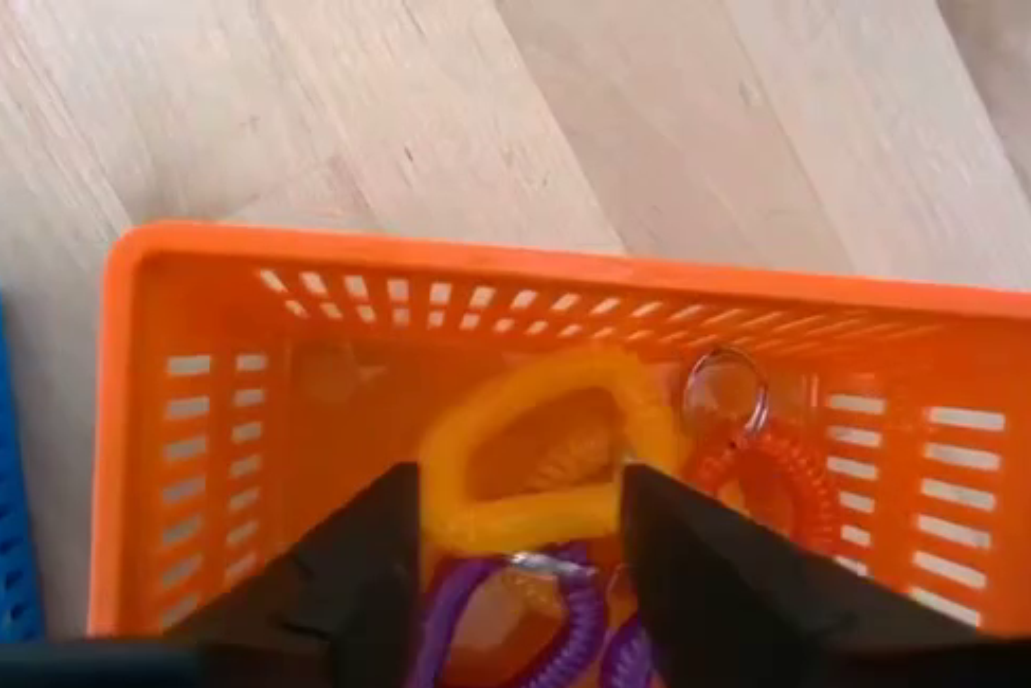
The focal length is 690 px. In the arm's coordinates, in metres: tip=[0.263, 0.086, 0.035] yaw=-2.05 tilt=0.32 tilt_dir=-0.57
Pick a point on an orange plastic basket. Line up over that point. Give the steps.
Orange plastic basket: pixel (214, 382)
Where the gripper would land: (505, 452)
Gap right in the image ≈ -0.056 m
Gap up in the image ≈ 0.016 m
Image right, in the arm's axes = (cos(yaw), sin(yaw)) = (cos(-2.05), sin(-2.05)) = (-0.461, -0.887)
Image up, in the arm's axes = (-sin(yaw), cos(yaw)) = (0.887, -0.461)
Move = gap right · image right + gap up · image up = -0.056 · (-0.461, -0.887) + 0.016 · (0.887, -0.461) = (0.040, 0.042) m
Goal = tip + move = (0.263, 0.086) + (0.040, 0.042) = (0.303, 0.128) m
Length of the move = √(0.040² + 0.042²) = 0.058 m
Lined up before the move (within 0.02 m)? 0.058 ≥ 0.02, so no
